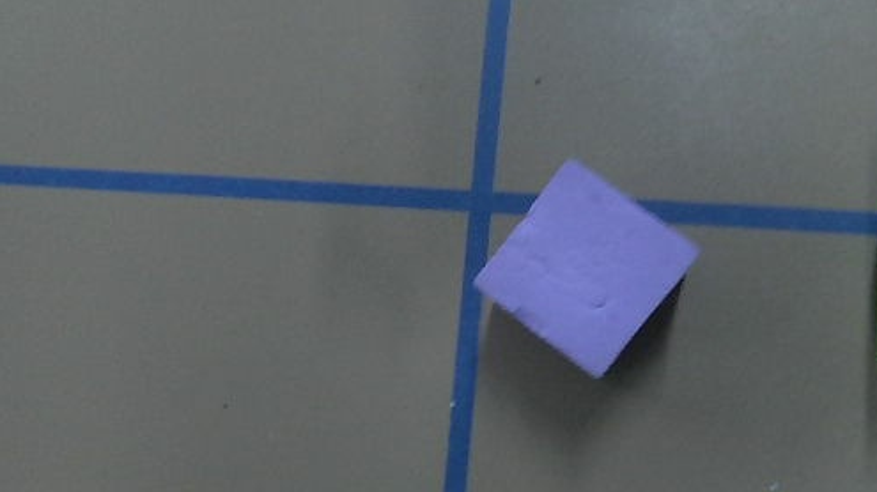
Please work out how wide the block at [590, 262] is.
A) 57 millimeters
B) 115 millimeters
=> A
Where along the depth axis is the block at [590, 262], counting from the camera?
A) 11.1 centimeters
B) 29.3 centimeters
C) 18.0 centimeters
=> B
